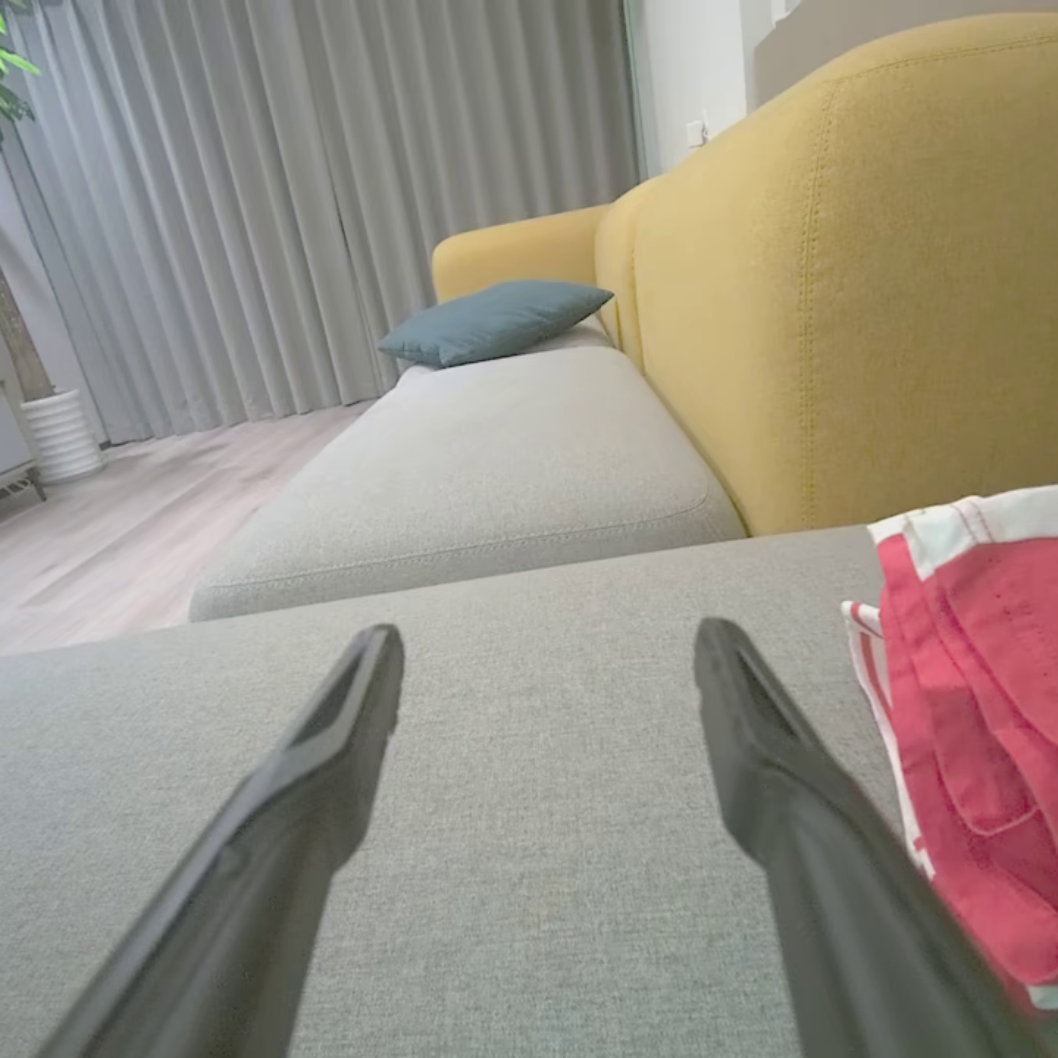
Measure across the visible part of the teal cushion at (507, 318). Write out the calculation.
Actual size ≈ 52.7 cm
Edge pixels: (398, 357), (595, 288)
Apparent size = √((595 − 398)² + (357 − 288)²) = 209 px
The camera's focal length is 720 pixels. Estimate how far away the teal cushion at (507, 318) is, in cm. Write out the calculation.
Depth = focal length × actual size / apparent size = 720 × 52.7 / 209 = 181.6 cm
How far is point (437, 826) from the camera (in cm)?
26.8
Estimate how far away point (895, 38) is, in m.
0.514
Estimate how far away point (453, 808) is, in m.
0.275
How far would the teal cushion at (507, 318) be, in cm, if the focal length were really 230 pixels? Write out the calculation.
Depth = focal length × actual size / apparent size = 230 × 52.7 / 209 = 58.0 cm
